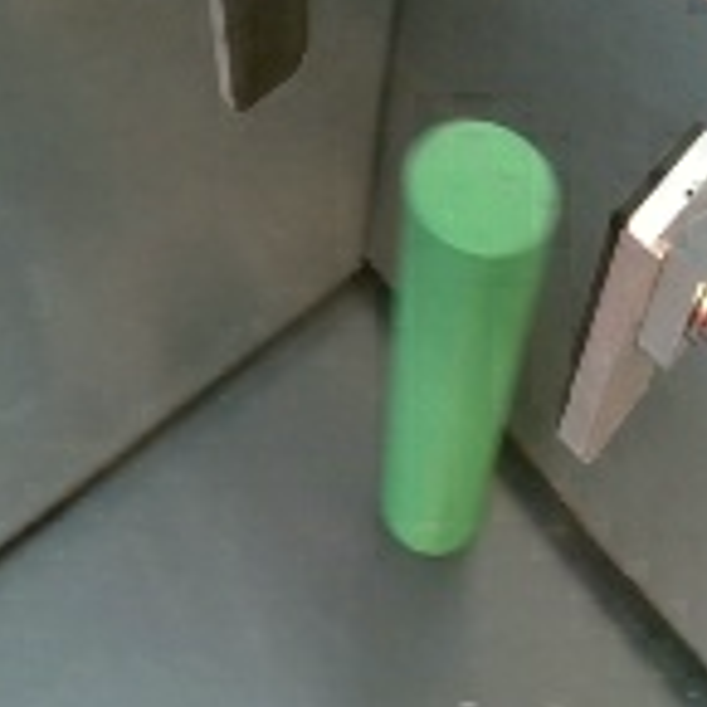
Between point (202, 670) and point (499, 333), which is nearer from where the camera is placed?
point (499, 333)

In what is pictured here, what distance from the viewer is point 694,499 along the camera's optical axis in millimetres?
214

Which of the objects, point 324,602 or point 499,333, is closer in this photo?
point 499,333

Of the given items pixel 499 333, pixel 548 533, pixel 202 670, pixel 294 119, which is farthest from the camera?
pixel 294 119

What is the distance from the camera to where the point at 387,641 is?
0.222m

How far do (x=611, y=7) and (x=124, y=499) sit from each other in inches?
7.57

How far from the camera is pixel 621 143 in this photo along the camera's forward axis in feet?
0.764

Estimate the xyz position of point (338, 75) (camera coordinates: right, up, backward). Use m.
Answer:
(-0.005, 0.074, -0.271)

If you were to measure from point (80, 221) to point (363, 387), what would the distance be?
100 mm

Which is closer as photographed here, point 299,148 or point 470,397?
point 470,397

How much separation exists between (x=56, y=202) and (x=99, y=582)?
0.086 m

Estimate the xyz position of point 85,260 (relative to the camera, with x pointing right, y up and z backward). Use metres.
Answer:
(-0.081, 0.021, -0.232)

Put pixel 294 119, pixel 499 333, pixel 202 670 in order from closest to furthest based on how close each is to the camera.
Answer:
pixel 499 333
pixel 202 670
pixel 294 119

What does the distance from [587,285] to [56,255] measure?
6.33 inches

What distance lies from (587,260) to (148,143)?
5.47 inches

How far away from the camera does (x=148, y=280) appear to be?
242 mm

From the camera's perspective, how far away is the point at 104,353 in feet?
0.777

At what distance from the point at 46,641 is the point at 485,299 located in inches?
5.79

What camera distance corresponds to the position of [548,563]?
0.774ft

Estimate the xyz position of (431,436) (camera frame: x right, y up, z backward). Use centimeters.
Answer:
(2.0, -1.6, -20.0)

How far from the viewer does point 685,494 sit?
0.215 metres

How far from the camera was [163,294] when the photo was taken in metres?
0.245

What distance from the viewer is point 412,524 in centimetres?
22.7
